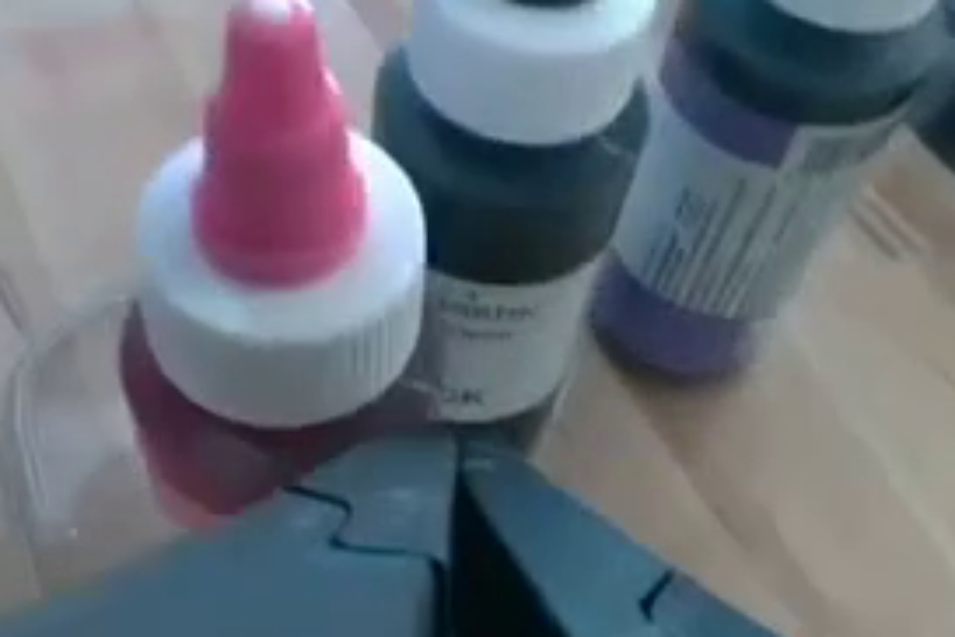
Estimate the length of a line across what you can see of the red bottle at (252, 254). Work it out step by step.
True size ≈ 2.6 cm
Edges: (142, 257), (422, 251)
Size in the image = √((422 - 142)² + (257 - 251)²) = 280 px
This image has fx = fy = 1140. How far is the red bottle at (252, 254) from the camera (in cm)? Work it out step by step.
Depth = focal length × true size / size in the image = 1140 × 2.6 / 280 = 10.6 cm
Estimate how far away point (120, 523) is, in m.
0.19
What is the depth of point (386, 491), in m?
0.09
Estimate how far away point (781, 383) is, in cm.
20.9
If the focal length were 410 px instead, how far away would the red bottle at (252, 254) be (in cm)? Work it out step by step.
Depth = focal length × true size / size in the image = 410 × 2.6 / 280 = 3.8 cm
